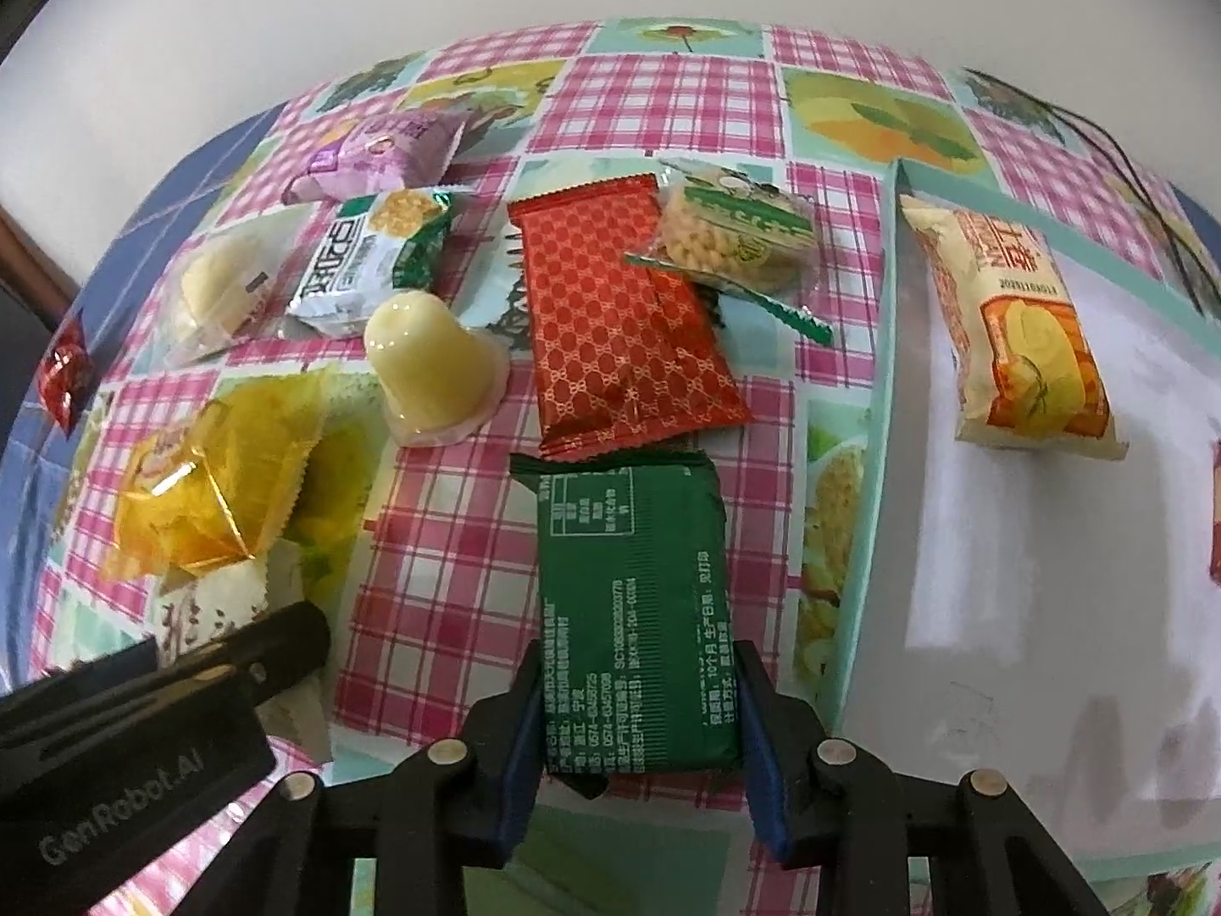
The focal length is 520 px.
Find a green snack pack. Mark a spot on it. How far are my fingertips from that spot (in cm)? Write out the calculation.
Where the fingertips would meet: at (638, 659), depth ≈ 12.9 cm
Green snack pack: at (636, 644), depth ≈ 10.2 cm
Ahead = object depth − fingertip depth = 10.2 − 12.9 = -2.7 cm
Right of the fingertips ≈ -0.1 cm
Down from the fingertips ≈ -1.1 cm
Straight-line distance = √(ahead² + right² + down²) = √((-2.7)² + (-0.1)² + (-1.1)²) = 2.9 cm
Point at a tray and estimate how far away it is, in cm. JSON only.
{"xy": [1037, 621], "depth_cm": 11.9}
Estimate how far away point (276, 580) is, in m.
0.122
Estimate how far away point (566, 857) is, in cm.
11.3
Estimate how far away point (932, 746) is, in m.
0.112
